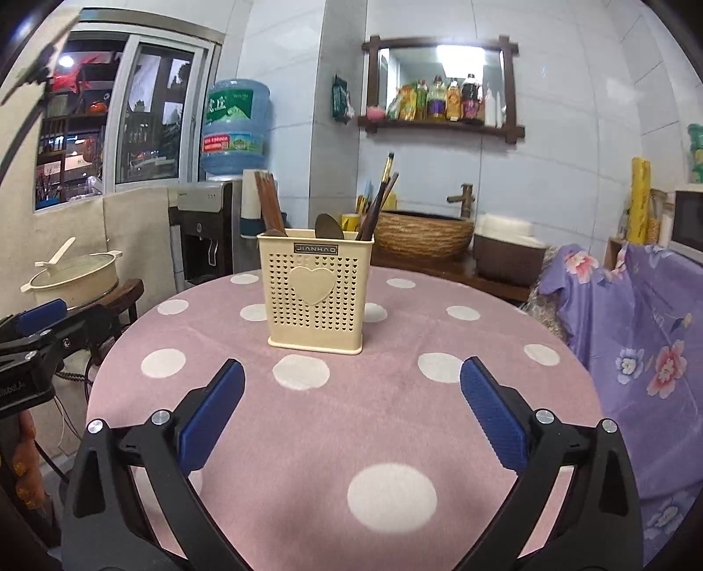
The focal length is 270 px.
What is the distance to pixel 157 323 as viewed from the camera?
1.246 feet

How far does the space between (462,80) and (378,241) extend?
0.845m

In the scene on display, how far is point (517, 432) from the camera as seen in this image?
0.199 feet

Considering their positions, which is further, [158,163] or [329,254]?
[158,163]

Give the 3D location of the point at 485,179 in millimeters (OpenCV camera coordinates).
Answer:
(581, -452, 1015)

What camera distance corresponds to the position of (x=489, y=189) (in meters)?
1.020

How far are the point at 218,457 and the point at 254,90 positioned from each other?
1.070 meters

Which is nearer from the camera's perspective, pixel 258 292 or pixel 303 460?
pixel 303 460

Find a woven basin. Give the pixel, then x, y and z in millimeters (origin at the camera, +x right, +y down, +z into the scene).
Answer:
(424,235), at (221, -146, 797)

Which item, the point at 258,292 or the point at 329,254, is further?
the point at 258,292

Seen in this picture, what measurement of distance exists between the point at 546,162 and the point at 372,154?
2.707 feet

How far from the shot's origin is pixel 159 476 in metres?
0.039

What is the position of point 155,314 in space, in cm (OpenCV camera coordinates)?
(-36.7, 5.7, 40.5)

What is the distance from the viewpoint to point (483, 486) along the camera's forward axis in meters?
0.160

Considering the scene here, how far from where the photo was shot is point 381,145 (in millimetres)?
1172

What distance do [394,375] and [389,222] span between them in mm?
609

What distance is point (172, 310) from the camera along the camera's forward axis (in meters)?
0.427

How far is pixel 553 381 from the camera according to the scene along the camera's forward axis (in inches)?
11.20
